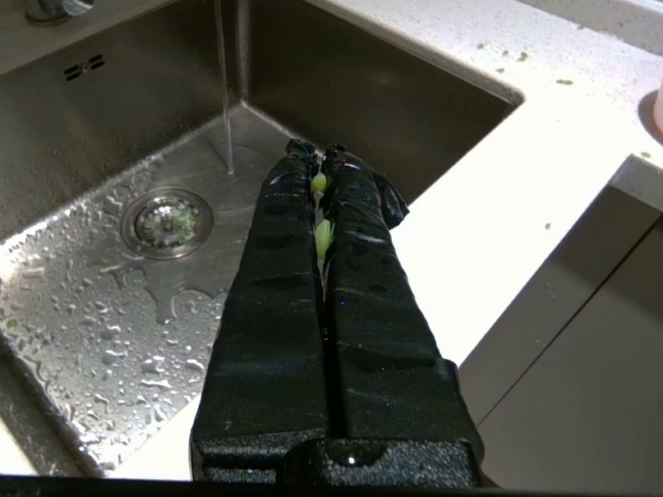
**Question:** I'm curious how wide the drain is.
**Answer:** Roughly 11.7 centimetres

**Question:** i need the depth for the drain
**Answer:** Roughly 69.6 centimetres

